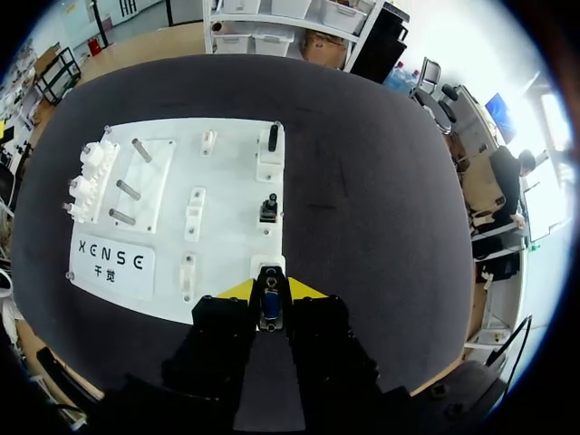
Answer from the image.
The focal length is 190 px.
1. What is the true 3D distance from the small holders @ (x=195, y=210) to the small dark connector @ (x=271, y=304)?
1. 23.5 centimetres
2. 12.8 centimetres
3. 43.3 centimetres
2
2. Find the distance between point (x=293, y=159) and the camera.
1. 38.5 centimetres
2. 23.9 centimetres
2
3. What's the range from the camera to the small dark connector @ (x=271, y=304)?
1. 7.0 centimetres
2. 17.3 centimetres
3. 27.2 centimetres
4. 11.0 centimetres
4
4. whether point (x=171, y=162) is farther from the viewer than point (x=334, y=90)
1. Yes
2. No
2
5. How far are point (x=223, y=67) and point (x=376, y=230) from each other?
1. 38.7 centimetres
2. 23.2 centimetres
1
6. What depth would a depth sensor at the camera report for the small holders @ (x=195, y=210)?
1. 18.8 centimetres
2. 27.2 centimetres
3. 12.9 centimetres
1
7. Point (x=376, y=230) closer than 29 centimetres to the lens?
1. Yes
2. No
1
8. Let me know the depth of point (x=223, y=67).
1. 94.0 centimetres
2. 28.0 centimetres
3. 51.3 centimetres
2
